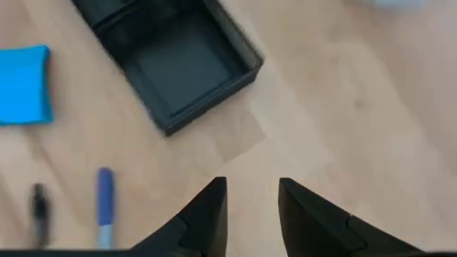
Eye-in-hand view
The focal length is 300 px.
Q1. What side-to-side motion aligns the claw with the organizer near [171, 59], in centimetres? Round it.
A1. Left 6 centimetres.

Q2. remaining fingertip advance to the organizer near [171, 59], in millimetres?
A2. 201 millimetres.

